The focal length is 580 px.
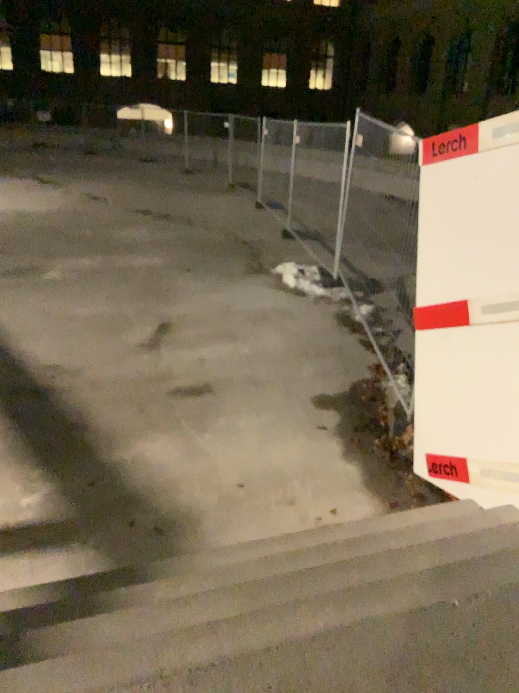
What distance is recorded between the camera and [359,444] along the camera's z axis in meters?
4.11

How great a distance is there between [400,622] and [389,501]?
72.0 inches

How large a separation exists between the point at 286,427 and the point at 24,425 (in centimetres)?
186

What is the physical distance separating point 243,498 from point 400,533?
3.79ft

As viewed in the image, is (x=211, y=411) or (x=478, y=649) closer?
(x=478, y=649)

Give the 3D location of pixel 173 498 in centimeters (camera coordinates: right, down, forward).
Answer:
(-51, 95, 349)

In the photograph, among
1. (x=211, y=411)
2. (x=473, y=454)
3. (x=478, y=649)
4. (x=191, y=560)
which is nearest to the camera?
(x=478, y=649)

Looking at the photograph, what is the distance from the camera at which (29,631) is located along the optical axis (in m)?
2.05

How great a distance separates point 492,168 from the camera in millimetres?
3014

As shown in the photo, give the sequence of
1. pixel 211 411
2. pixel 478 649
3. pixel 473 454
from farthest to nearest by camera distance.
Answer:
pixel 211 411 → pixel 473 454 → pixel 478 649

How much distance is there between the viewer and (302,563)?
96.6 inches

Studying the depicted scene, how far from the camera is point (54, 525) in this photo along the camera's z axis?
3.20 metres

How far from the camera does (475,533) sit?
2432 mm

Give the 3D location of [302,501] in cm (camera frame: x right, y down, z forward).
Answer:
(27, 97, 349)

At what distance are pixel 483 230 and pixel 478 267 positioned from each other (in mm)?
209

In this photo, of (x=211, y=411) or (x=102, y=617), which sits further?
(x=211, y=411)

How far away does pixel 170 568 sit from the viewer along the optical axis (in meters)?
2.59

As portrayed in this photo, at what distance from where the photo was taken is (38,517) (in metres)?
3.26

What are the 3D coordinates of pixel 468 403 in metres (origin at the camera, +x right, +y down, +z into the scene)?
(1.21, 0.37, 3.37)

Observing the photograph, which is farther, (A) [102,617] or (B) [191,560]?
(B) [191,560]

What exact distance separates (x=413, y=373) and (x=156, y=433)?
1819 millimetres

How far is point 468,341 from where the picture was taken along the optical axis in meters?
3.34

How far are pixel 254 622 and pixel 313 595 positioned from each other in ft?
0.95
